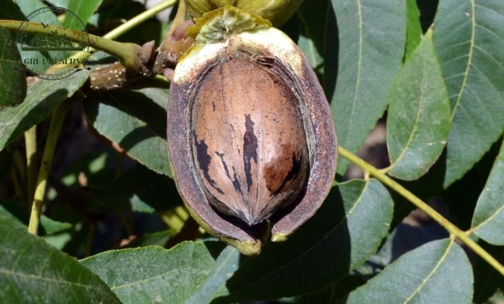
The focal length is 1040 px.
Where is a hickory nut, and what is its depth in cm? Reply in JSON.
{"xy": [248, 130], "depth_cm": 23.7}
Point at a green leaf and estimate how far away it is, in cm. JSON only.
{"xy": [417, 115], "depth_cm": 27.2}
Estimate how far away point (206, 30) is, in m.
0.25
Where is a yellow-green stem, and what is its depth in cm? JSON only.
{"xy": [46, 166], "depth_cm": 26.8}
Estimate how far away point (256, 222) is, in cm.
23.8
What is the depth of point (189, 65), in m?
0.25
